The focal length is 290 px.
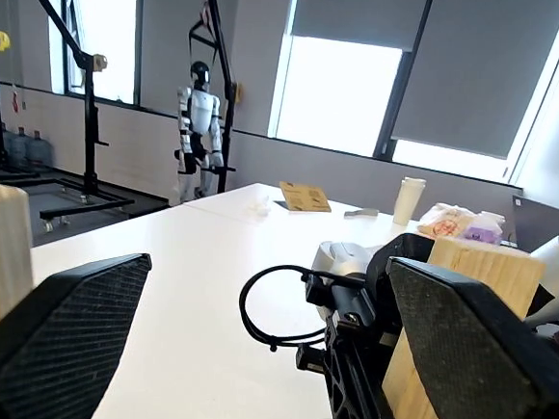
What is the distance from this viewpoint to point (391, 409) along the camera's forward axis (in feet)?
0.395

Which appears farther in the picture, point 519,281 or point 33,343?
point 519,281

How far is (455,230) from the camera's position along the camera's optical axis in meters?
1.052

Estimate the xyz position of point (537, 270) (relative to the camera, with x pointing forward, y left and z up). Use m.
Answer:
(0.114, -0.101, -0.024)

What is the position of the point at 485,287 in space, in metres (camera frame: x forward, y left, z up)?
(0.065, -0.046, -0.018)

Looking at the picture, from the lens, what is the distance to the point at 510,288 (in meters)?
0.115

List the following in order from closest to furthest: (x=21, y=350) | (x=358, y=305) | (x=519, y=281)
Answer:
(x=21, y=350) < (x=519, y=281) < (x=358, y=305)

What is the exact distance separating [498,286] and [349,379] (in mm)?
78

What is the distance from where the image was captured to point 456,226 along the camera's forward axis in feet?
3.460

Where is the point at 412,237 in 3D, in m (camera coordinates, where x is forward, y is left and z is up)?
(0.168, -0.076, -0.016)

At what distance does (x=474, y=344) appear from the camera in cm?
5.6

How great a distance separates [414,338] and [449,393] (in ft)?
0.055

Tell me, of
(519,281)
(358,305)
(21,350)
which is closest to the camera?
(21,350)

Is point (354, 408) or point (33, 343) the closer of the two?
point (33, 343)

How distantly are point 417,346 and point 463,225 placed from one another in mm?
1152

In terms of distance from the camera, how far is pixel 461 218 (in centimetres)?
106.0

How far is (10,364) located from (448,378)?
0.083 m

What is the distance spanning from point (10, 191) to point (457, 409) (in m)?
0.177

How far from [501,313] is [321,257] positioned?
20.7 centimetres

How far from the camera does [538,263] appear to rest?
0.373 ft

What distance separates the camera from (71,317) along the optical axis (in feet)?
0.190

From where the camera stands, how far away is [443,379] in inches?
2.51

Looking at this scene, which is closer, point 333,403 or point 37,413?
point 37,413
